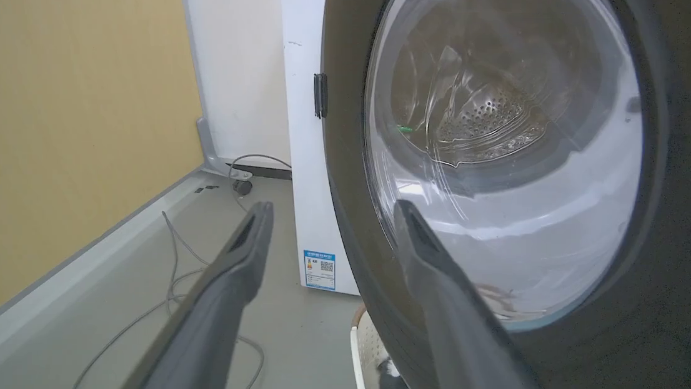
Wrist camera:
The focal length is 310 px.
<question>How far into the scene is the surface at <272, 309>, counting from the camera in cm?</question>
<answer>69.4</answer>
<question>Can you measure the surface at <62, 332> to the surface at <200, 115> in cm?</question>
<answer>74.8</answer>
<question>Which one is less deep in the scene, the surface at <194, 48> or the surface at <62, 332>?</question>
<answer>surface at <62, 332></answer>
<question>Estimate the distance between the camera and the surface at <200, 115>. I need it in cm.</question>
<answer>108.1</answer>
